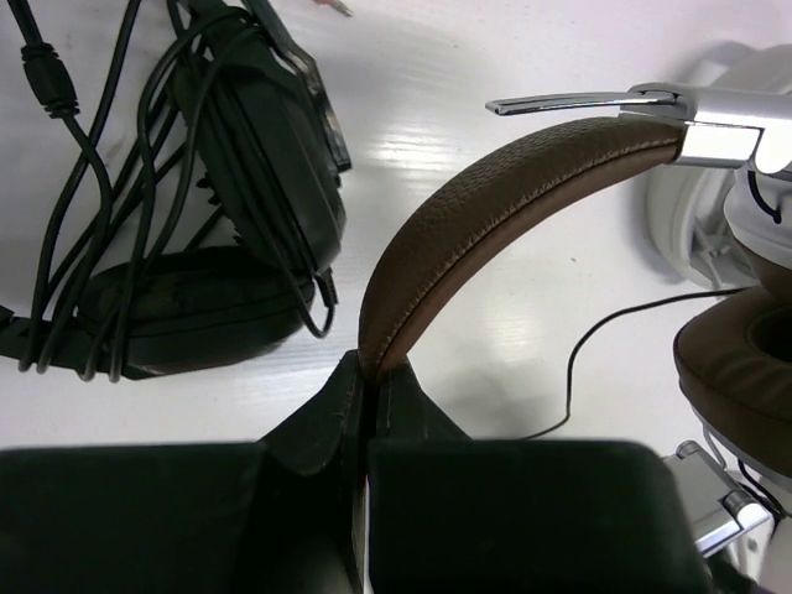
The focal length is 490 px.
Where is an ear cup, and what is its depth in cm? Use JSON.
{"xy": [733, 352], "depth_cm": 15.4}
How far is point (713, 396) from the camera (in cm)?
15.6
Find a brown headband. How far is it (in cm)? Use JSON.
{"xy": [540, 173], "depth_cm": 10.0}
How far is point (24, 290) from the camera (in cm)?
20.6
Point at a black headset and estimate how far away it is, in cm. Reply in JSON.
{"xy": [196, 308], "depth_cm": 17.0}
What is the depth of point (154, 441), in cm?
25.5
